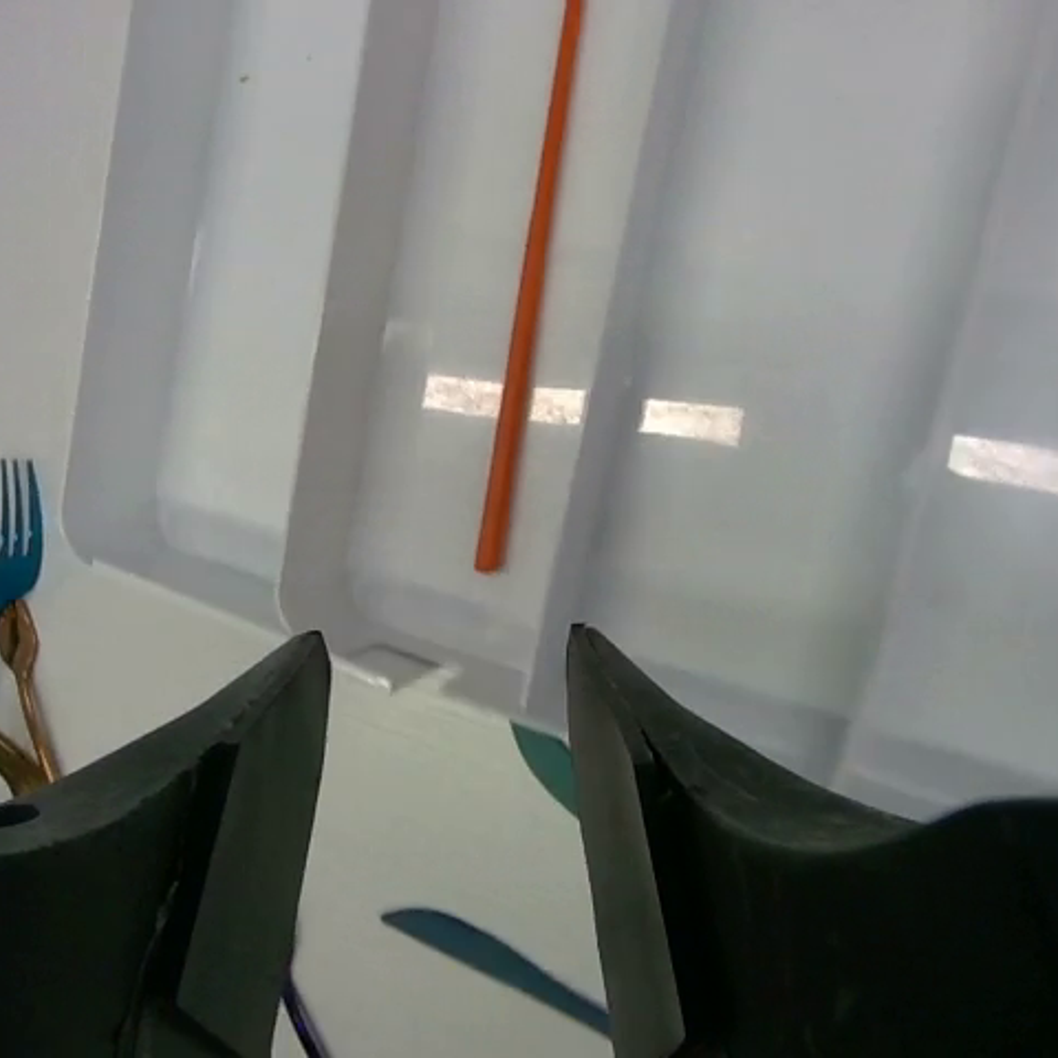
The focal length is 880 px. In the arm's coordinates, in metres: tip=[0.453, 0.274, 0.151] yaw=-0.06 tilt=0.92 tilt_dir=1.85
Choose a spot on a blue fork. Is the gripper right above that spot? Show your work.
Blue fork: at (12, 538)
Where the gripper would land: (610, 592)
Error right in the image ≈ -0.246 m
Error up in the image ≈ 0.013 m
Image right, in the arm's axes = (cos(yaw), sin(yaw)) = (cos(-0.06), sin(-0.06)) = (0.998, -0.060)
Image up, in the arm's axes = (-sin(yaw), cos(yaw)) = (0.060, 0.998)
Move = error right · image right + error up · image up = -0.246 · (0.998, -0.060) + 0.013 · (0.060, 0.998) = (-0.245, 0.028) m
Target = tip + move = (0.453, 0.274) + (-0.245, 0.028) = (0.208, 0.302) m
Distance to move = √((-0.245)² + 0.028²) = 0.247 m
Lined up (within 0.02 m)? 0.247 ≥ 0.02, so no
